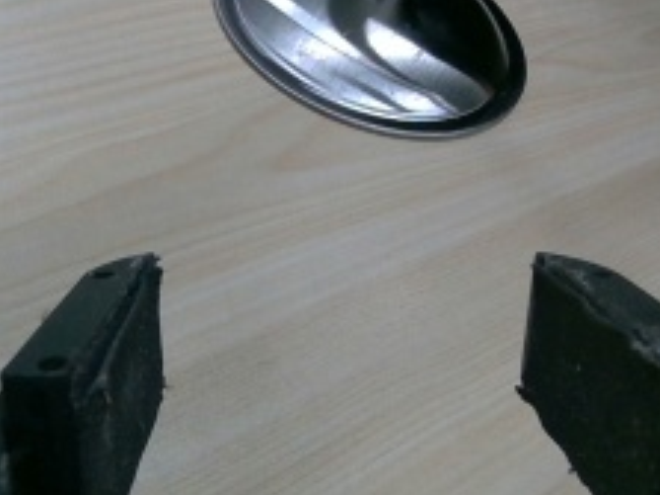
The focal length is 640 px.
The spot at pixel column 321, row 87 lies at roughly 256 mm from the camera.
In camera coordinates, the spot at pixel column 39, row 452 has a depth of 66 mm.
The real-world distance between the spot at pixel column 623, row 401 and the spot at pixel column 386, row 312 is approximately 131 mm.
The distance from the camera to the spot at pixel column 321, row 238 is 218 mm.
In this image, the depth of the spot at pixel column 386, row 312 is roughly 208 mm.
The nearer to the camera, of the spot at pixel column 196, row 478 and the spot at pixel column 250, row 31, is the spot at pixel column 196, row 478.
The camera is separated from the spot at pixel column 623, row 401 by 78 mm.
